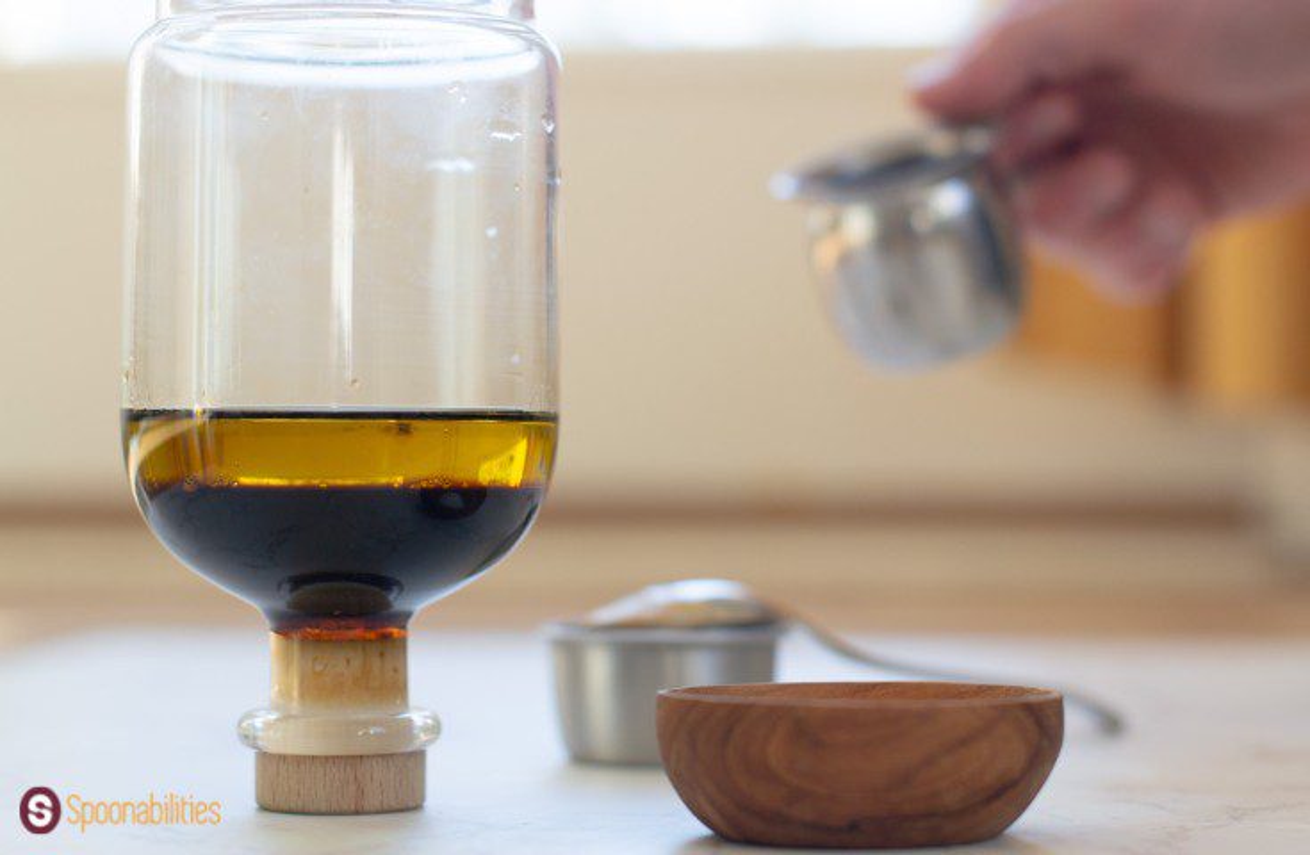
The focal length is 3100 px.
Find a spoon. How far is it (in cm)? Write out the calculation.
Location: (767, 611)
Edge pixels: (601, 606), (1120, 718)
Apparent size = √((1120 - 601)² + (718 - 606)²) = 531 px
Actual size ≈ 11.0 cm
Distance = focal length · actual size / apparent size = 3100 · 11.0 / 531 = 64.2 cm
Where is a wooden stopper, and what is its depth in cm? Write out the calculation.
Location: (325, 738)
Edge pixels: (337, 638), (337, 813)
Apparent size = 813 - 638 = 175 px
Actual size ≈ 3.1 cm
Distance = focal length · actual size / apparent size = 3100 · 3.1 / 175 = 54.9 cm
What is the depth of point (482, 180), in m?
0.554
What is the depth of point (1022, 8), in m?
0.925
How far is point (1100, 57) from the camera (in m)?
0.937
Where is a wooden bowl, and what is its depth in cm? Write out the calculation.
Location: (859, 761)
Edge pixels: (663, 761), (1059, 750)
Apparent size = √((1059 - 663)² + (761 - 750)²) = 396 px
Actual size ≈ 6.4 cm
Distance = focal length · actual size / apparent size = 3100 · 6.4 / 396 = 50.1 cm
